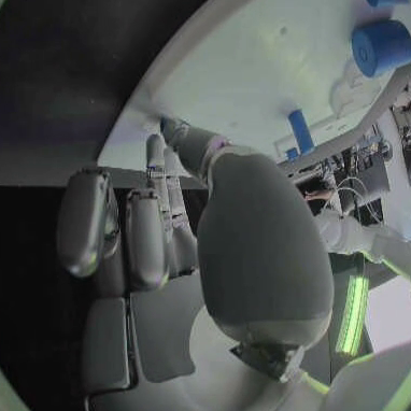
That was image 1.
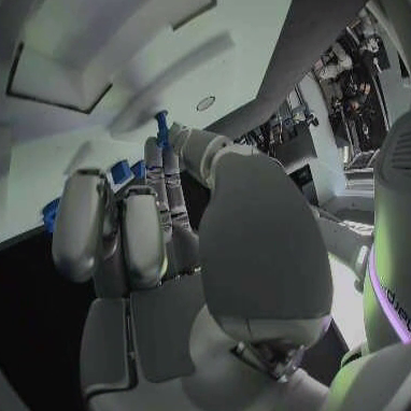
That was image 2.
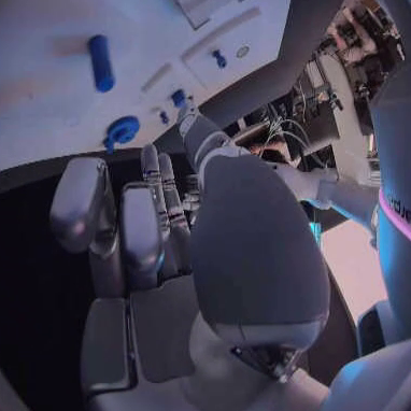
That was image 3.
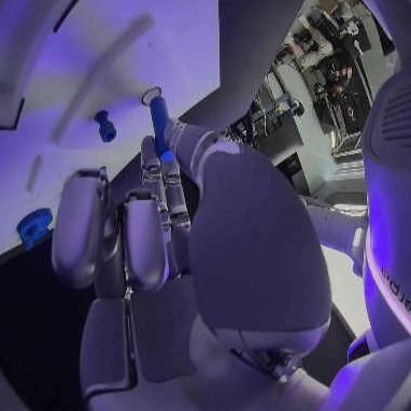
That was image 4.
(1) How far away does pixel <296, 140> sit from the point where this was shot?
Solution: The range from the camera to pixel <296, 140> is 124.4 cm.
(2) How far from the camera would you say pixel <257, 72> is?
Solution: From the lens, pixel <257, 72> is about 22.9 cm away.
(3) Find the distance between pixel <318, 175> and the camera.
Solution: In camera coordinates, pixel <318, 175> has a depth of 251.9 cm.
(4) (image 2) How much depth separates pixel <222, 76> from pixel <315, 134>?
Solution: The depth of pixel <315, 134> exceeds that of pixel <222, 76> by 211.4 cm.
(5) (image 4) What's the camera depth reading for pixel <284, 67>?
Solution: Seen from the camera, pixel <284, 67> lies at a depth of 206.9 cm.
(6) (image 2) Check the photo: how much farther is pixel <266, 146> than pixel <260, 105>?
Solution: Relative to pixel <260, 105>, pixel <266, 146> is further back by 50.4 cm.
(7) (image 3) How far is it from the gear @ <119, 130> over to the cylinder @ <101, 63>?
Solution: Between the gear @ <119, 130> and the cylinder @ <101, 63>, the distance is 16.8 cm.
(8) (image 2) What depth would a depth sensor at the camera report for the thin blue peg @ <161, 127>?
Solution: The picture puts the thin blue peg @ <161, 127> at a depth of 11.5 cm.
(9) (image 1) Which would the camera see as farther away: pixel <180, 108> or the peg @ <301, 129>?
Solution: Of pixel <180, 108> and the peg @ <301, 129>, the more remote from the camera is the peg @ <301, 129>.
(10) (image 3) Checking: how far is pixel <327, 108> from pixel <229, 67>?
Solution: The direct distance between pixel <327, 108> and pixel <229, 67> works out to 156.2 cm.
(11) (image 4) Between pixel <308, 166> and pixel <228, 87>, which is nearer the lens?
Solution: Between pixel <228, 87> and pixel <308, 166>, the one more in the foreground is pixel <228, 87>.
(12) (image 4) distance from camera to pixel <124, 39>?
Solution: The estimated depth of pixel <124, 39> from the camera is 5.4 cm.
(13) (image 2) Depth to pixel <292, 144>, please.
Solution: Pixel <292, 144> is at a depth of 128.7 cm.
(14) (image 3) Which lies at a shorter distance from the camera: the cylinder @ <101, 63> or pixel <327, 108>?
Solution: Between the cylinder @ <101, 63> and pixel <327, 108>, the one more in the foreground is the cylinder @ <101, 63>.
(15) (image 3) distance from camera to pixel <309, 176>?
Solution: The camera is separated from pixel <309, 176> by 42.5 cm.
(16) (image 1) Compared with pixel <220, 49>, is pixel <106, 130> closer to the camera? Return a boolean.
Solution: false
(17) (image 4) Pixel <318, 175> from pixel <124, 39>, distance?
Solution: The vector from pixel <318, 175> to pixel <124, 39> has a length of 348.4 cm.
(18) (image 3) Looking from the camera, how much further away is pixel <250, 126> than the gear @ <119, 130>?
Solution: How much farther pixel <250, 126> is than the gear @ <119, 130> from the camera: 146.5 cm.
